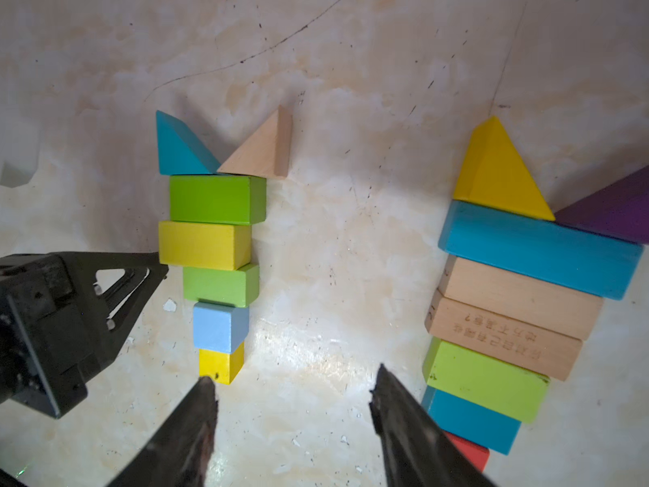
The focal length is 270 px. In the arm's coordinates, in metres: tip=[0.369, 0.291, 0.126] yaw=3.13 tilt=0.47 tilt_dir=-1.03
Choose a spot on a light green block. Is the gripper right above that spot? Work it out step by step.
Light green block: at (481, 379)
Spot straight below the gripper: (334, 300)
Error right in the image ≈ 0.090 m
Error up in the image ≈ -0.034 m
Image right, in the arm's axes = (cos(yaw), sin(yaw)) = (cos(3.13), sin(3.13)) = (-1.000, 0.012)
Image up, in the arm's axes = (-sin(yaw), cos(yaw)) = (-0.012, -1.000)
Move = error right * image right + error up * image up = 0.090 * (-1.000, 0.012) + (-0.034) * (-0.012, -1.000) = (-0.090, 0.035) m
New position = tip + move = (0.369, 0.291) + (-0.090, 0.035) = (0.279, 0.326) m
Length of the move = sqrt((-0.090)^2 + 0.035^2) = 0.097 m
Lined up (within 0.02 m)? 0.097 >= 0.02, so no
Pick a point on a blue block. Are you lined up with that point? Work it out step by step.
Blue block: at (589, 262)
Spot straight below the gripper: (334, 300)
Error right in the image ≈ 0.137 m
Error up in the image ≈ 0.036 m
Image right, in the arm's axes = (cos(yaw), sin(yaw)) = (cos(3.13), sin(3.13)) = (-1.000, 0.012)
Image up, in the arm's axes = (-sin(yaw), cos(yaw)) = (-0.012, -1.000)
Move = error right * image right + error up * image up = 0.137 * (-1.000, 0.012) + 0.036 * (-0.012, -1.000) = (-0.137, -0.034) m
New position = tip + move = (0.369, 0.291) + (-0.137, -0.034) = (0.232, 0.257) m
Length of the move = sqrt((-0.137)^2 + (-0.034)^2) = 0.141 m
Lined up (within 0.02 m)? 0.141 >= 0.02, so no
